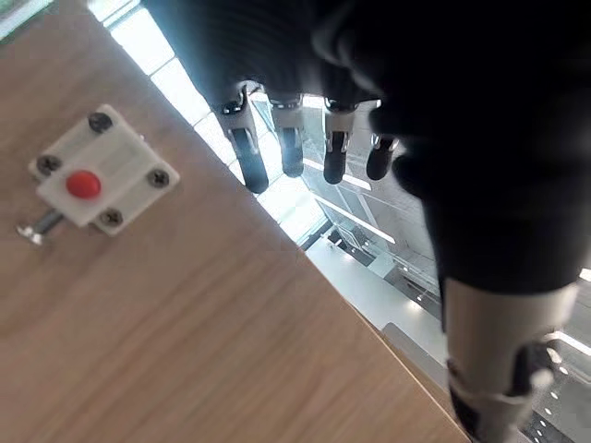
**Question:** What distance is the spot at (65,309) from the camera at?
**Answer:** 107mm

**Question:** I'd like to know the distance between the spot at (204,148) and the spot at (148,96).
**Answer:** 26mm

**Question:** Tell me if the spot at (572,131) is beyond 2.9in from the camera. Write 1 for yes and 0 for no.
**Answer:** 0

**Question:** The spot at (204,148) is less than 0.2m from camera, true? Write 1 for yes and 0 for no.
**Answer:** 1

